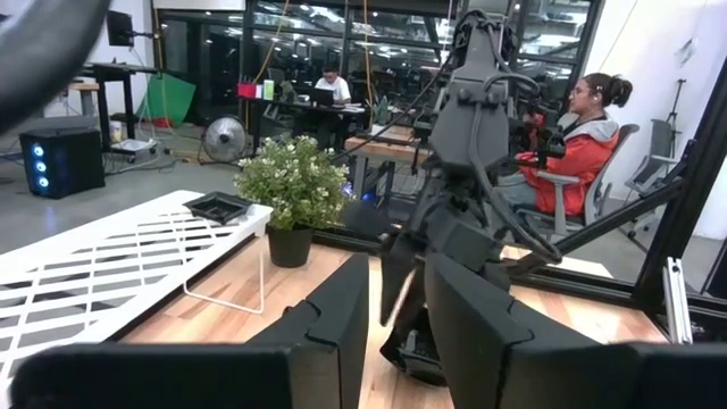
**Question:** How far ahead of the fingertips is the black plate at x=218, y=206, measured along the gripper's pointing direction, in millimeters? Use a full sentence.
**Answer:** Along where the gripper points, the separation between its tips and the black plate at x=218, y=206 is 310 millimeters.

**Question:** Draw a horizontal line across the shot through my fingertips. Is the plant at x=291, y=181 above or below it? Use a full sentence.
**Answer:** The plant at x=291, y=181 appears above the fingertips in the shot.

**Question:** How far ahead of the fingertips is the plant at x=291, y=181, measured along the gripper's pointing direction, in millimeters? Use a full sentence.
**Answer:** Along where the gripper points, the separation between its tips and the plant at x=291, y=181 is 415 millimeters.

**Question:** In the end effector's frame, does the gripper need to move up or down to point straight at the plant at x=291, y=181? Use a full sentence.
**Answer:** To aim directly at the plant at x=291, y=181, the end effector must shift, in its own frame, down.

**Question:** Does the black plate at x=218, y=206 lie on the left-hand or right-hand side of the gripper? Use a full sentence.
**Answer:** To reach the black plate at x=218, y=206, the hand has to go left.

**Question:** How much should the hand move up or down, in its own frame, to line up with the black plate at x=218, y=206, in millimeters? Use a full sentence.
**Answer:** For the arm to point straight at the black plate at x=218, y=206, its up/down shift in gripper coordinates is 90 millimeters down.

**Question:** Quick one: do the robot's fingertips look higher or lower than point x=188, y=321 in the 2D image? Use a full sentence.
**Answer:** In the 2D image, the robot's fingertips appear higher than point x=188, y=321.

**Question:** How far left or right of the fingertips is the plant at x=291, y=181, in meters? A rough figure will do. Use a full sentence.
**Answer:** For the fingers to line up with the plant at x=291, y=181, the hand should shift 0.12 meters to the left.

